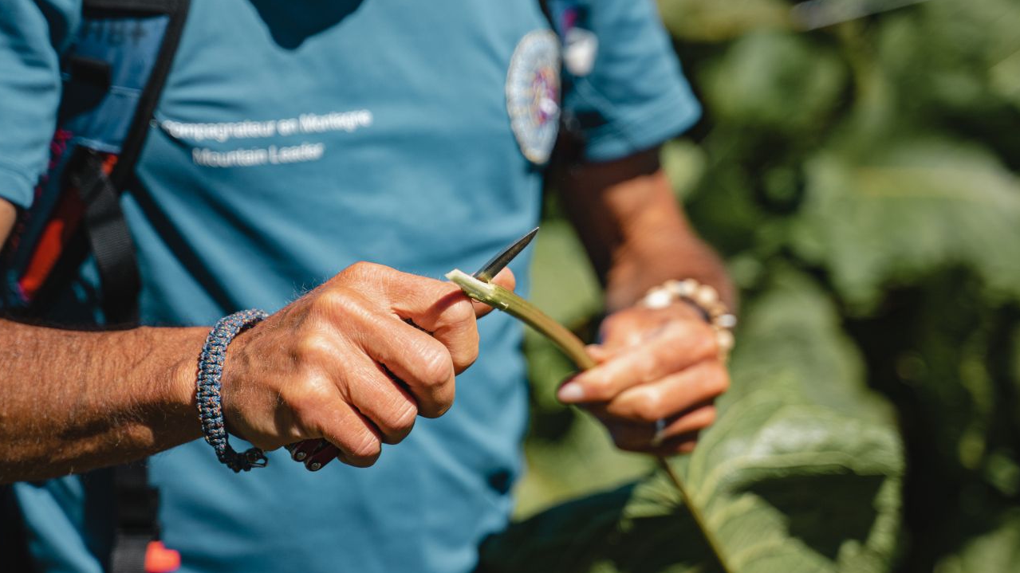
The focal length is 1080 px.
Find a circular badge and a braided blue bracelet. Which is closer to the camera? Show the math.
Circular badge: at (534, 94), depth: about 66.9 cm
Braided blue bracelet: at (214, 390), depth: about 44.2 cm
Depths: 44.2 < 66.9
Answer: braided blue bracelet
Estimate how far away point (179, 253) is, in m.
0.582
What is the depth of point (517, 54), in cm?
65.4
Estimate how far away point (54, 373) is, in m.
0.470
